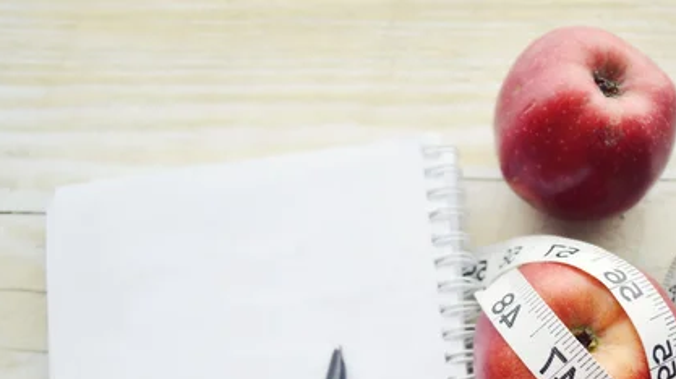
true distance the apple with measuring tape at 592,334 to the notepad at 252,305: 4.9 in.
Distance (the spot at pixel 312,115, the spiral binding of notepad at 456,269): 3.3 in.
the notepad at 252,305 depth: 16.6 in.
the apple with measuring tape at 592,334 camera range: 15.0 in.
